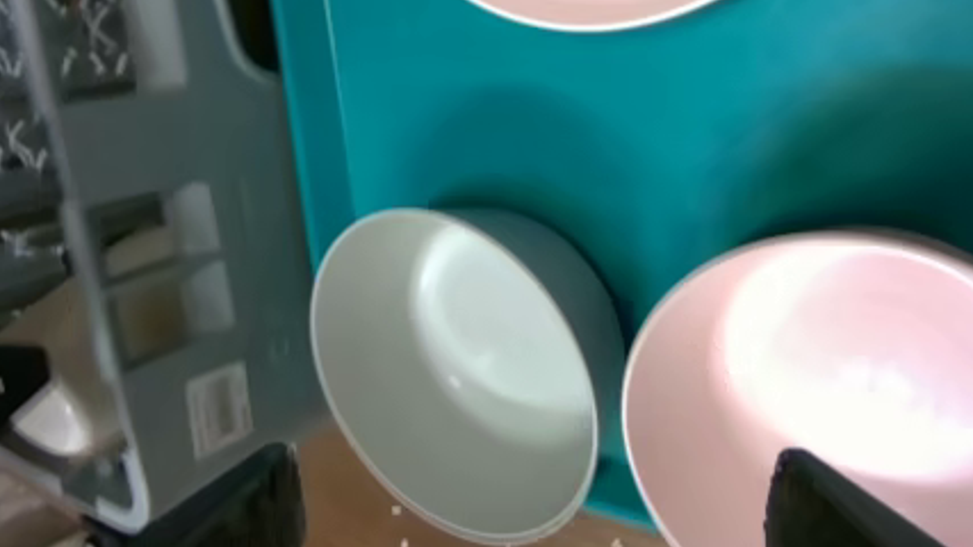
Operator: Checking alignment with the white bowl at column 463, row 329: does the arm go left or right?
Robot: That's left.
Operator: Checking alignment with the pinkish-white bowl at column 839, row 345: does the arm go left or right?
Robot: That's right.
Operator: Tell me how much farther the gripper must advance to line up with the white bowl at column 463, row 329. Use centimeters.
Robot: Looks like 18.3 cm.
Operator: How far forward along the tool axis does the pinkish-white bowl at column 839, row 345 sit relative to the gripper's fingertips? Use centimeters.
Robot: 11.4 cm ahead.
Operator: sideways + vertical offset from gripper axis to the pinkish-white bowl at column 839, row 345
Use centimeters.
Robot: Move the gripper 9.1 cm to the right and 5.6 cm down.
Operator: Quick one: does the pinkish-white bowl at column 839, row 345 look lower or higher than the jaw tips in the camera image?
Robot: The pinkish-white bowl at column 839, row 345 is higher in the camera image.
